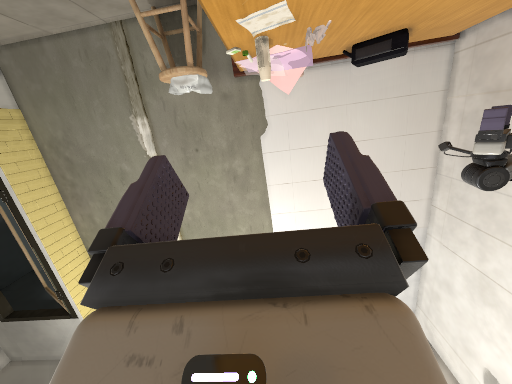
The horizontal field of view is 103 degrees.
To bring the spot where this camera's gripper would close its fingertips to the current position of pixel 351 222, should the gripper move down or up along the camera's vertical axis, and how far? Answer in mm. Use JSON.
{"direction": "down", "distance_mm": 29}

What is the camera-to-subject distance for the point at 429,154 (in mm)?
1442

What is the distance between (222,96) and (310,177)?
2.823 feet

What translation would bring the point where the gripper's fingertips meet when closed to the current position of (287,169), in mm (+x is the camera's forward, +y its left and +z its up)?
(1410, -242, 155)

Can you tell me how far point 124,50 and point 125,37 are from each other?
0.247 feet

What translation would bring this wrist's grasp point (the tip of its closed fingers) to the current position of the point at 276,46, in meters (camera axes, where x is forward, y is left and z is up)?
(0.822, -0.100, 0.665)

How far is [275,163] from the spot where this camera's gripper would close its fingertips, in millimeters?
1423

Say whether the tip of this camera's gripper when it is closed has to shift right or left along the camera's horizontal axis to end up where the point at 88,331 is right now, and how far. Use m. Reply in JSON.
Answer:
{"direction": "left", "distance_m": 0.042}

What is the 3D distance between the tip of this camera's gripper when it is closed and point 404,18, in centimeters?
117.7

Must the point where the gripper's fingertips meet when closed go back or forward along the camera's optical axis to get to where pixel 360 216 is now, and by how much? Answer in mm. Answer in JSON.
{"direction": "back", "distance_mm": 49}

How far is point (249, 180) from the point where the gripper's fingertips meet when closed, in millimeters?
1469

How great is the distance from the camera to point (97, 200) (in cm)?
174.0

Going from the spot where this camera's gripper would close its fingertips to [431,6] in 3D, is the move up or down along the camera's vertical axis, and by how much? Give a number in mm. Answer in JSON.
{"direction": "up", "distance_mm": 684}

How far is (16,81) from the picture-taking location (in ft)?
4.800

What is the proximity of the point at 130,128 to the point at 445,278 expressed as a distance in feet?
8.471

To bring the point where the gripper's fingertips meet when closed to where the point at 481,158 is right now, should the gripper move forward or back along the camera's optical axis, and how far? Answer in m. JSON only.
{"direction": "forward", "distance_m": 0.429}

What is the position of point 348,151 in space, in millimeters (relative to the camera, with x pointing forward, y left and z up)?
(98, -45, 19)

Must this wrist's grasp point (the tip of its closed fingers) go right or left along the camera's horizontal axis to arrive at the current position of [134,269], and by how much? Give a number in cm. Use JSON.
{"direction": "left", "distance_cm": 3.6}

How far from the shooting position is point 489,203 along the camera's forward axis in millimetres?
1128

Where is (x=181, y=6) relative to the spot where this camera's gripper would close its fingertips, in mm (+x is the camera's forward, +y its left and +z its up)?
(856, 356, 883)
